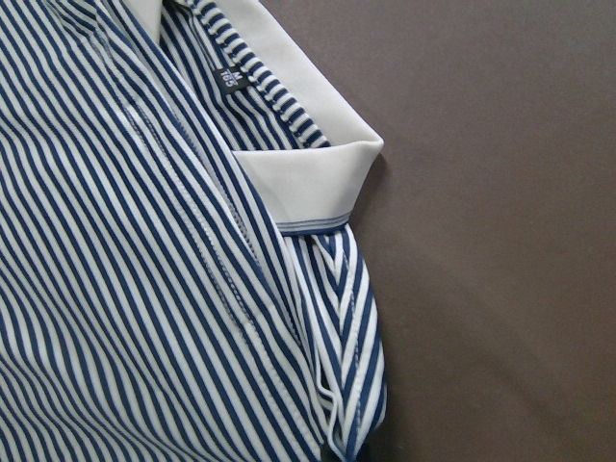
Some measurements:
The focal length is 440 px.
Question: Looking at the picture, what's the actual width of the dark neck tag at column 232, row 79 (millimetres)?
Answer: 14 millimetres

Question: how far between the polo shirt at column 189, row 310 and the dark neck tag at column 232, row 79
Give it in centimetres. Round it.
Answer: 11 centimetres

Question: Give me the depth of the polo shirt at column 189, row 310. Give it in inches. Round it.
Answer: 8 inches

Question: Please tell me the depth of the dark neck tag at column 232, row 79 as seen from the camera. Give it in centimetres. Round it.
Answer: 22 centimetres

